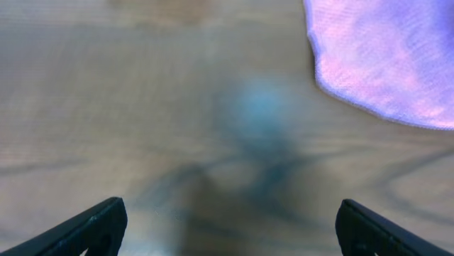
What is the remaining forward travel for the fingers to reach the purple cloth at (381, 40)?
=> 238 mm.
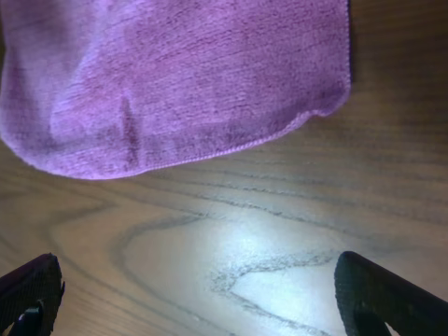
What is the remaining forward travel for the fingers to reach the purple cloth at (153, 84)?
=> 140 mm.
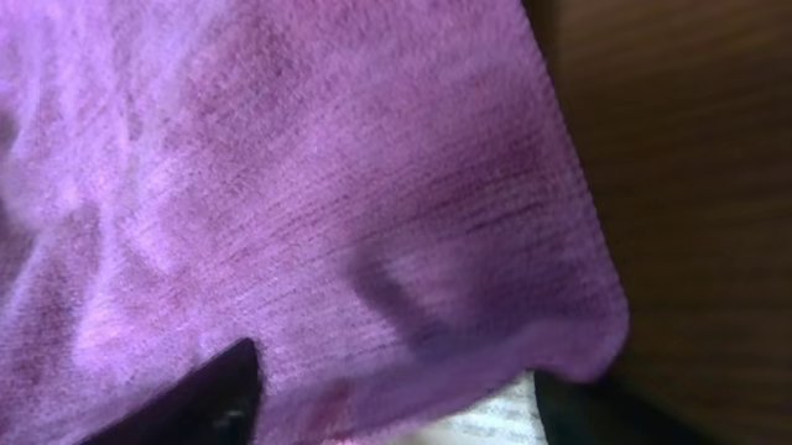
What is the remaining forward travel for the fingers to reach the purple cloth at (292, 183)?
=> 42 mm.
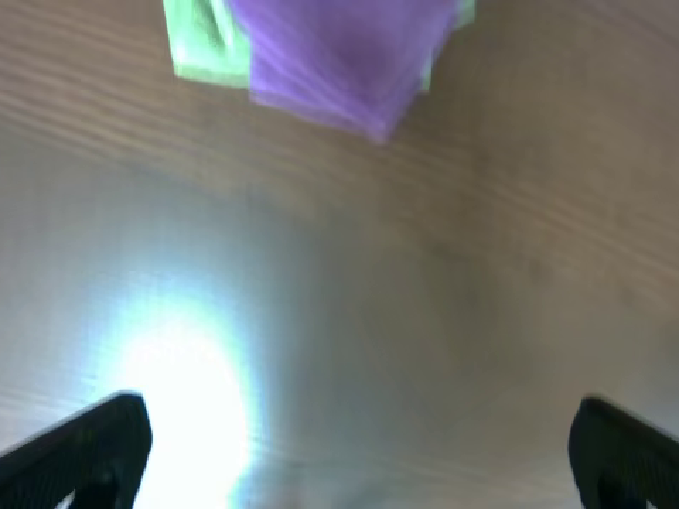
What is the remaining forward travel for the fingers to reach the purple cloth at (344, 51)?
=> 200 mm.
